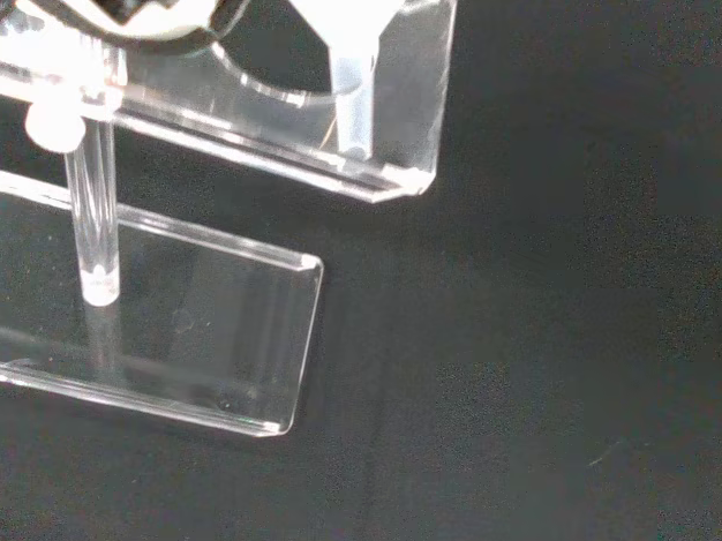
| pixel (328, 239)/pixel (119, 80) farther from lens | pixel (328, 239) |
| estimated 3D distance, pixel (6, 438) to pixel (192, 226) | 0.130 metres |
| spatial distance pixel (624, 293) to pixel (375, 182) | 0.298 metres |
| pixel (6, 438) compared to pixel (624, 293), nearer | pixel (6, 438) |
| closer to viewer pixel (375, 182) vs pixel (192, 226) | pixel (375, 182) |
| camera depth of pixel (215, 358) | 0.335 metres |
